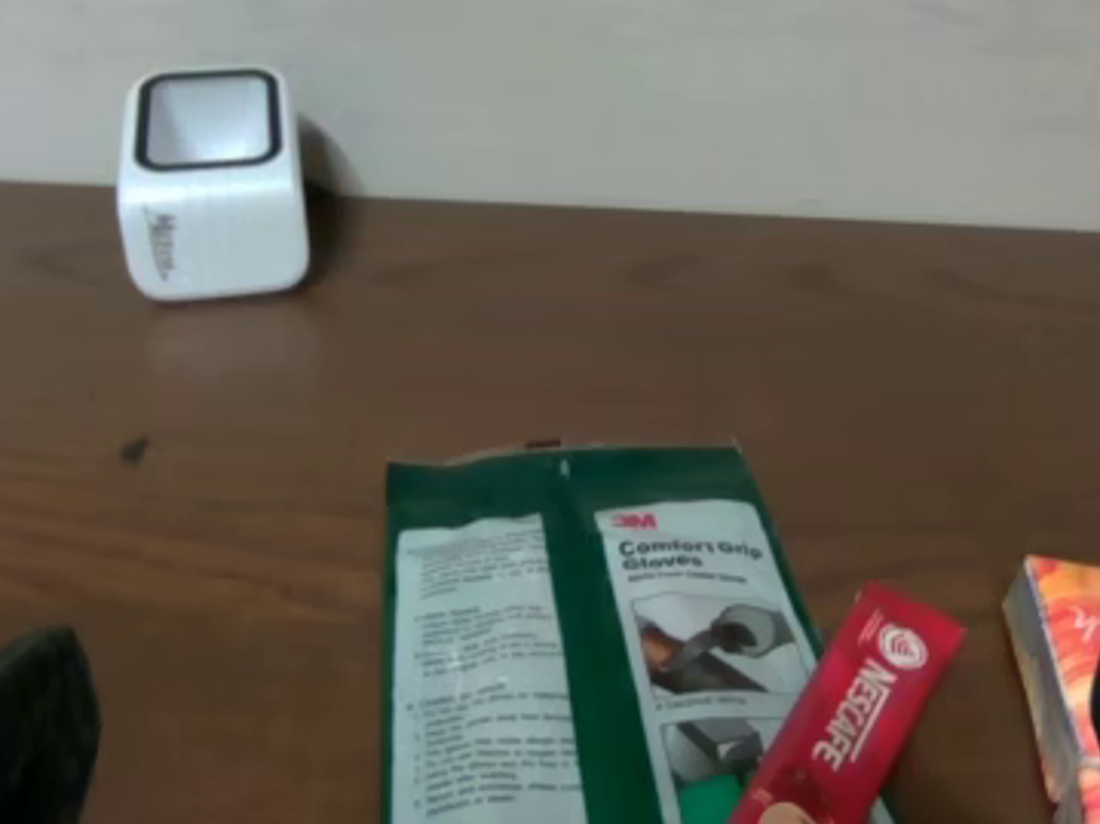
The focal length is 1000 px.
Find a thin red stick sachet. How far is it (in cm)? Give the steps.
Position in the image: (841, 739)
Edges: (778, 736), (874, 796)
Apparent size = √((874 − 778)² + (796 − 736)²) = 113 px
Physical size ≈ 2.8 cm
Distance from the camera = focal length × physical size / apparent size = 1000 × 2.8 / 113 = 24.8 cm
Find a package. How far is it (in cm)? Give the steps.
Position in the image: (602, 638)
Edges: (387, 672), (810, 672)
Apparent size = 810 − 387 = 423 px
Physical size ≈ 12.6 cm
Distance from the camera = focal length × physical size / apparent size = 1000 × 12.6 / 423 = 29.8 cm
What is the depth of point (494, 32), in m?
0.566
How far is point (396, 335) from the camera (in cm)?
48.2
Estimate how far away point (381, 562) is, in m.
0.349
